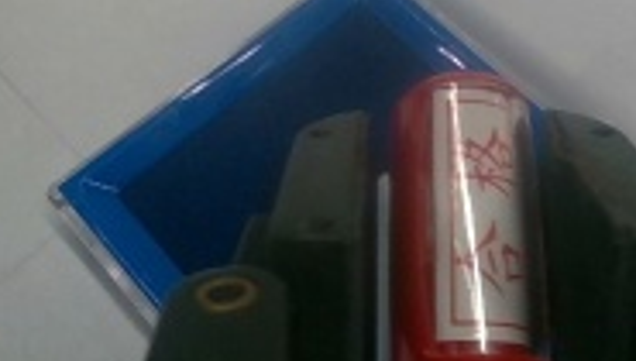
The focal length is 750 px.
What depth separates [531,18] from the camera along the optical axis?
0.18 m

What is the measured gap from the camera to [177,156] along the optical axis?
6.03 inches

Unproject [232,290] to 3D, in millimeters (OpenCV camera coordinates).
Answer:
(-8, 11, 74)

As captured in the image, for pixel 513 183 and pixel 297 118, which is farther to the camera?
pixel 297 118

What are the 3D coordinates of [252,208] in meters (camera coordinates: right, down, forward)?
(-0.012, 0.005, 0.148)

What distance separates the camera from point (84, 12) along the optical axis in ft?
0.61

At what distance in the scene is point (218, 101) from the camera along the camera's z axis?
0.16 meters

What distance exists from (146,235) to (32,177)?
4.0cm

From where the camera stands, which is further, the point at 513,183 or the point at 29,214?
the point at 29,214

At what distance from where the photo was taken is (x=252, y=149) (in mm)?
153

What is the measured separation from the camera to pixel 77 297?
160 millimetres

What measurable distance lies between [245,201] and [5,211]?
0.187 ft

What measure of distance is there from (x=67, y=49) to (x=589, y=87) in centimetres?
12.5

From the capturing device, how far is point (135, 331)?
0.16 m

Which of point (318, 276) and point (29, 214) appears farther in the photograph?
point (29, 214)

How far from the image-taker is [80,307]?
0.16 metres

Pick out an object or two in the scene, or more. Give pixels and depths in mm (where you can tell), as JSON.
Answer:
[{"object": "blue-lined box", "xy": [177, 177], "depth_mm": 151}, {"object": "red cylindrical stamp", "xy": [469, 238]}]

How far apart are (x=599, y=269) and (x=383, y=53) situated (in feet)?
0.30
